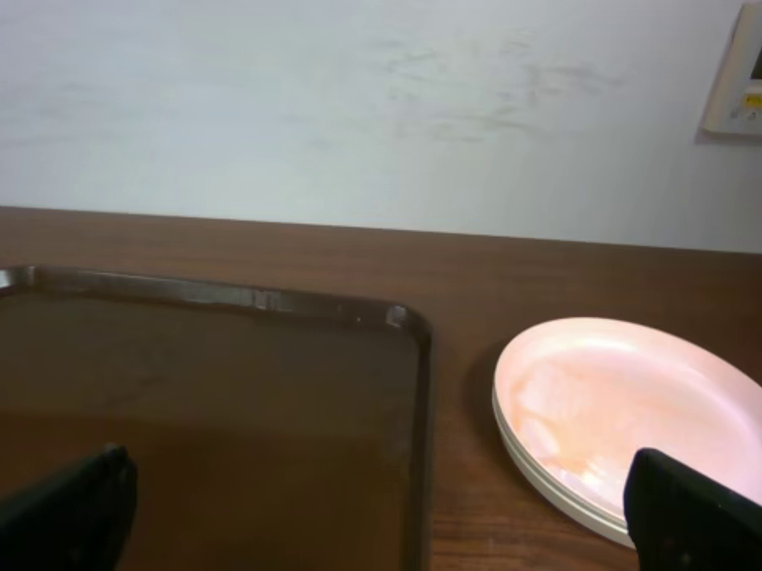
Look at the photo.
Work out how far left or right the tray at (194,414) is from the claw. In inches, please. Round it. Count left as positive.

5

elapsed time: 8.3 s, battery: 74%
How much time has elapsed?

The elapsed time is 8.3 s.

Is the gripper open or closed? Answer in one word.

Open

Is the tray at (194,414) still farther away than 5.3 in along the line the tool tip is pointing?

Yes.

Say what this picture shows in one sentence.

The picture shows a dark tray and some pale stacked plates on a wooden surface in front of a white wall, seen from a gripper's camera.

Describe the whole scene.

A dark brown tray with a raised rim sits on the left of a brown wooden surface, and a small stack of pale pinkish-white plates sits on the right. Behind them is a white wall with faint smudges, and part of a white device shows at the top right. Two dark gripper fingers reach in at the lower corners.

